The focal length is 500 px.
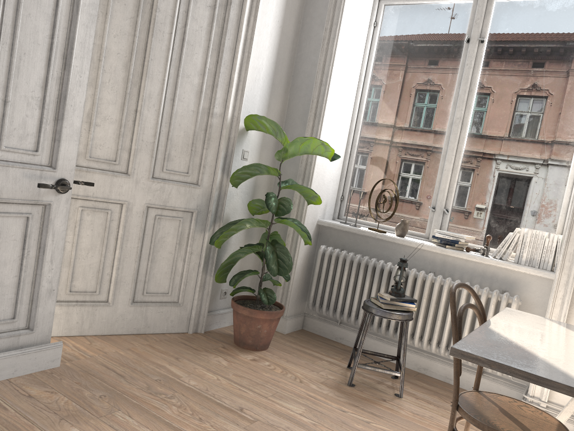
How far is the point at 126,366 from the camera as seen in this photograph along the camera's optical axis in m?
2.88

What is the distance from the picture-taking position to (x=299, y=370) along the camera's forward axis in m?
3.29

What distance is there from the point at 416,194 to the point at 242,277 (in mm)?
1563

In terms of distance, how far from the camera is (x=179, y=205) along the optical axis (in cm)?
342

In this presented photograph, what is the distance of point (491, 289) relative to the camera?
135 inches

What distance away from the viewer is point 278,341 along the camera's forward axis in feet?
12.4

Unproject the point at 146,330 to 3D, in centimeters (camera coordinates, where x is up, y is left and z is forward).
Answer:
(-76, 97, 344)

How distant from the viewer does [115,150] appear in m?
3.14

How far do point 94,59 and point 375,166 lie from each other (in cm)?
230

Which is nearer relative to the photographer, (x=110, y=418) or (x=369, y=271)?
(x=110, y=418)

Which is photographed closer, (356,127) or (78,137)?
(78,137)

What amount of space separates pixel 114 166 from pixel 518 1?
3075 mm

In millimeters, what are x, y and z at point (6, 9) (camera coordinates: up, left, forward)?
(937, 1250, 2215)

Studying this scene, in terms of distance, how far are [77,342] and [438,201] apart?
2.74 meters

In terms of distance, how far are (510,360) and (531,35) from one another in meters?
2.81

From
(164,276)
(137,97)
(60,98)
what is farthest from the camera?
(164,276)

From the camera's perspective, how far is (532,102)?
3.54 meters

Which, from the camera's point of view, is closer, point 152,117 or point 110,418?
point 110,418

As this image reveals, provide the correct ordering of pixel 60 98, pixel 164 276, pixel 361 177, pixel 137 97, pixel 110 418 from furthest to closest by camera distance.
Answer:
pixel 361 177 → pixel 164 276 → pixel 137 97 → pixel 60 98 → pixel 110 418

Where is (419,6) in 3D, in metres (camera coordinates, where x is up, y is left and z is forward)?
(1.72, -1.06, 4.01)

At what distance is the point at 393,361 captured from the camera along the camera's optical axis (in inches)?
149

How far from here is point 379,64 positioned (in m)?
4.18

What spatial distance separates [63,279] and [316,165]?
199 cm
